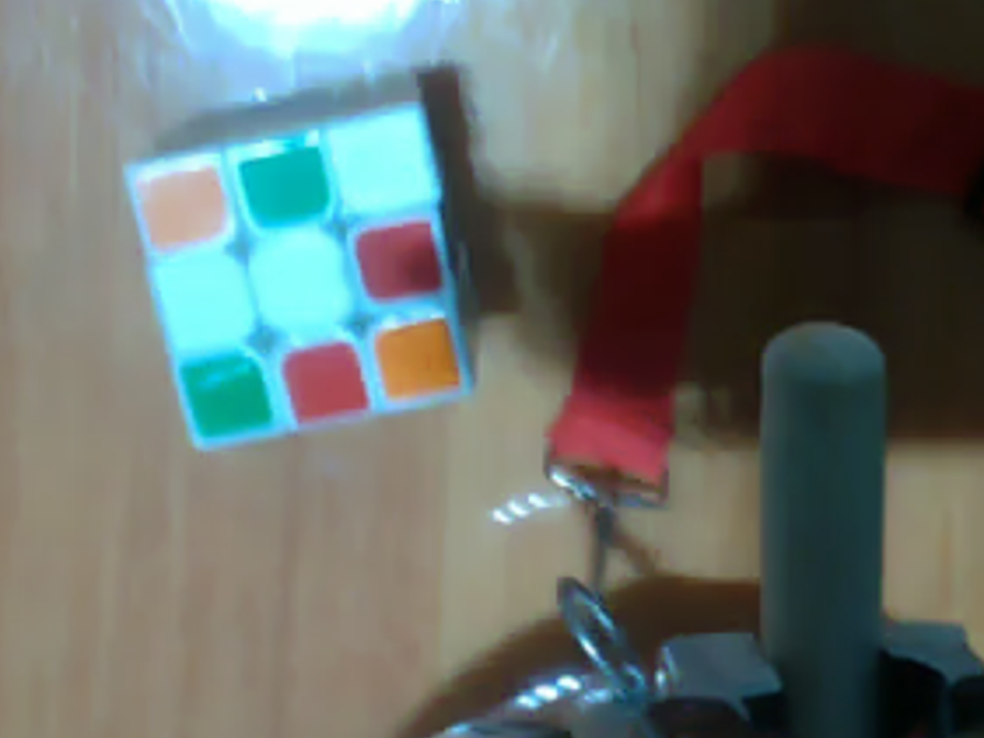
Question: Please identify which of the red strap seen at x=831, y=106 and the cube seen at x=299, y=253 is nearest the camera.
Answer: The cube.

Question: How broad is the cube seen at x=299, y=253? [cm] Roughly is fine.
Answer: About 6 cm, judging by the image.

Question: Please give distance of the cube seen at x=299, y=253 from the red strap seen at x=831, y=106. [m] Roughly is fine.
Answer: Roughly 0.12 m in a straight line.

